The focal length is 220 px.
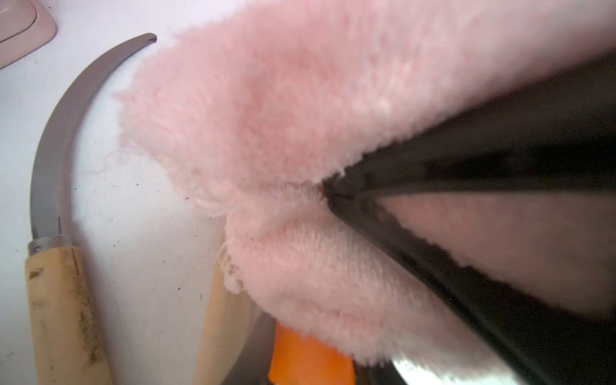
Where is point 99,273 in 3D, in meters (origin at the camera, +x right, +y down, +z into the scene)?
(-0.128, 0.048, 0.131)

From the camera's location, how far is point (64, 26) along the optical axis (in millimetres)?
180

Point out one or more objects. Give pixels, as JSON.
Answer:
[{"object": "fluffy pale pink cloth", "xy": [283, 116]}, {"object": "wooden-handled sickle", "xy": [50, 187]}]

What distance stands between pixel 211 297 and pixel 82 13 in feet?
0.82

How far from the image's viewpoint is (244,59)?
5.0 cm

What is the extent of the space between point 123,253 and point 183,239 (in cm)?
3.6

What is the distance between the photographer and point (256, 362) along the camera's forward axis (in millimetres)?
63

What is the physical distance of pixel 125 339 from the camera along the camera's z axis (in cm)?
12.3

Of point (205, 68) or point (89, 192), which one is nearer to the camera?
point (205, 68)

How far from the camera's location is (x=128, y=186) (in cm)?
14.6

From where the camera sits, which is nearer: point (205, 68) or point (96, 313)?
point (205, 68)

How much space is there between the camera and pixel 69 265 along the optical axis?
120mm

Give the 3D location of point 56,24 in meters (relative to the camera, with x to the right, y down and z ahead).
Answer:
(-0.212, -0.129, 0.180)

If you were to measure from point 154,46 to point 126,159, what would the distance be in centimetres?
9.6

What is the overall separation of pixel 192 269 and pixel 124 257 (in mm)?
43

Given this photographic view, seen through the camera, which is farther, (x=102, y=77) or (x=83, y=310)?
(x=102, y=77)

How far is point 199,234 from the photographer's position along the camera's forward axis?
0.14 metres

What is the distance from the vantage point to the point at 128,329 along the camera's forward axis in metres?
0.12
